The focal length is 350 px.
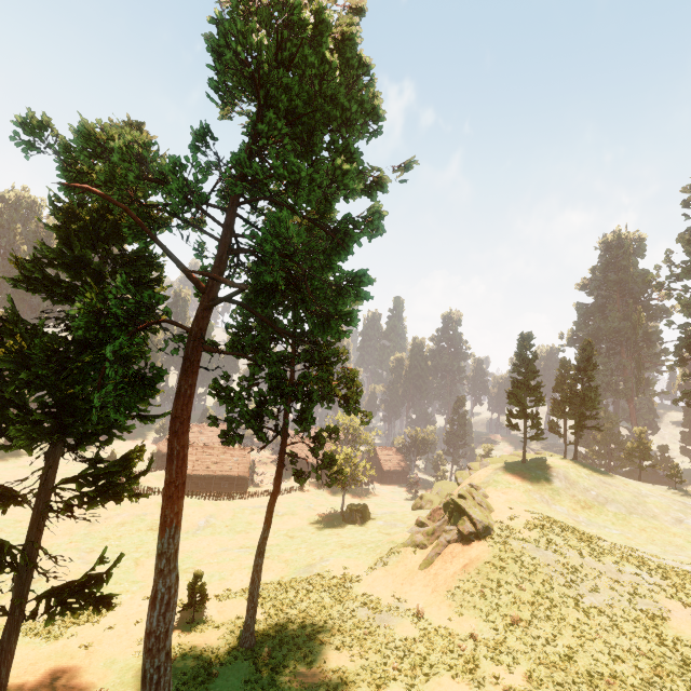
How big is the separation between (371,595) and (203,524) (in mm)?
27459

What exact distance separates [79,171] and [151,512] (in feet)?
149

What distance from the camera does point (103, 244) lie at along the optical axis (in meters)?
19.3

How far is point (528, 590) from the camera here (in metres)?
23.6

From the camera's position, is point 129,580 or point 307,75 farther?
point 129,580

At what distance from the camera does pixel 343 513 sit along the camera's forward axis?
163 feet

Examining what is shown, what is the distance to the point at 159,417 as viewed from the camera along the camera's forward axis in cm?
1966

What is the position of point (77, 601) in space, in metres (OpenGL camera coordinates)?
(-13.35, -12.76, -17.19)

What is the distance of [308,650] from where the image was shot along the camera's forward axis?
2220 centimetres

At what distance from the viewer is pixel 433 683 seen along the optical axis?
18672 millimetres

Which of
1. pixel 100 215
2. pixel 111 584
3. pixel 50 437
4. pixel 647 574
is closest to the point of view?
pixel 50 437

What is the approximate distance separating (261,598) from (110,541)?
853 inches

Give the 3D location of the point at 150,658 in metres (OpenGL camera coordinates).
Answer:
(-6.87, -11.03, -12.19)

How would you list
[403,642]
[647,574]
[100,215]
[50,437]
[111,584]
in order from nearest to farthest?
[50,437] → [100,215] → [403,642] → [647,574] → [111,584]

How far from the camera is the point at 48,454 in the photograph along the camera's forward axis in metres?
18.6

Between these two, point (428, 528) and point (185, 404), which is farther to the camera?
point (428, 528)

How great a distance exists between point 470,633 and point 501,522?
1019cm

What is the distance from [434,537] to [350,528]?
16.8m

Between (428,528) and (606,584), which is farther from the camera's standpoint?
(428,528)

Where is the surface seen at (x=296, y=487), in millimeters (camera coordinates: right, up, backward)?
(-9304, -26891, -65438)

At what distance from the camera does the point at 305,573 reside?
3366 centimetres

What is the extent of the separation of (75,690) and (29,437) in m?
16.5

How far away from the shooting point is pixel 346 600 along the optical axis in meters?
27.8
